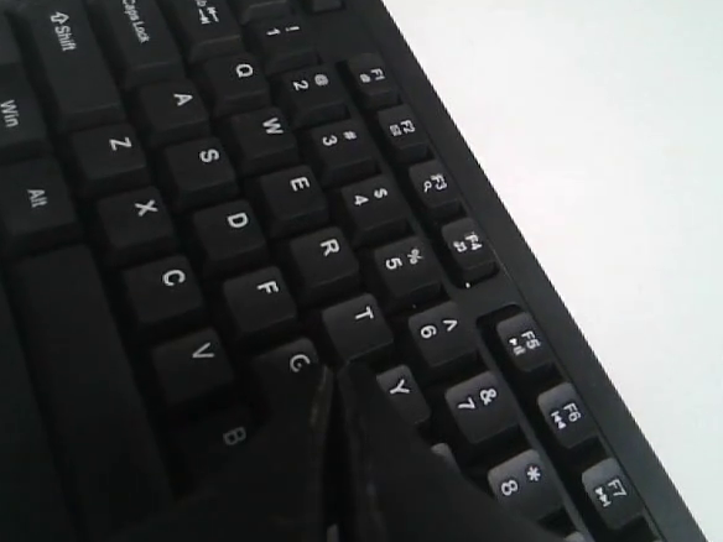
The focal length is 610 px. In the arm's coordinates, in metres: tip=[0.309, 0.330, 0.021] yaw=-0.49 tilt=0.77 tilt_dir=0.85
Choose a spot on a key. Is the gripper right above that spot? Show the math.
Key: pixel (69, 62)
Spot straight below the gripper: (321, 447)
Gap right in the picture: about -0.065 m
Gap up in the picture: about 0.092 m
Picture right, in the arm's axes = (cos(yaw), sin(yaw)) = (cos(-0.49), sin(-0.49)) = (0.882, -0.471)
Picture up, in the arm's axes = (-sin(yaw), cos(yaw)) = (0.471, 0.882)
Move = gap right * picture right + gap up * picture up = -0.065 * (0.882, -0.471) + 0.092 * (0.471, 0.882) = (-0.014, 0.112) m
New position = tip + move = (0.309, 0.330) + (-0.014, 0.112) = (0.295, 0.442) m
Distance to move = sqrt((-0.014)^2 + 0.112^2) = 0.113 m
Lined up (within 0.02 m)? 0.113 >= 0.02, so no
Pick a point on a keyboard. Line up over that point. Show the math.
Keyboard: pixel (198, 198)
Spot straight below the gripper: (321, 447)
Gap right in the picture: about -0.031 m
Gap up in the picture: about 0.057 m
Picture right, in the arm's axes = (cos(yaw), sin(yaw)) = (cos(-0.49), sin(-0.49)) = (0.882, -0.471)
Picture up, in the arm's axes = (-sin(yaw), cos(yaw)) = (0.471, 0.882)
Move = gap right * picture right + gap up * picture up = -0.031 * (0.882, -0.471) + 0.057 * (0.471, 0.882) = (0.000, 0.065) m
New position = tip + move = (0.309, 0.330) + (0.000, 0.065) = (0.309, 0.395) m
Distance to move = sqrt(0.000^2 + 0.065^2) = 0.065 m
Lined up already (within 0.02 m)? 0.065 >= 0.02, so no
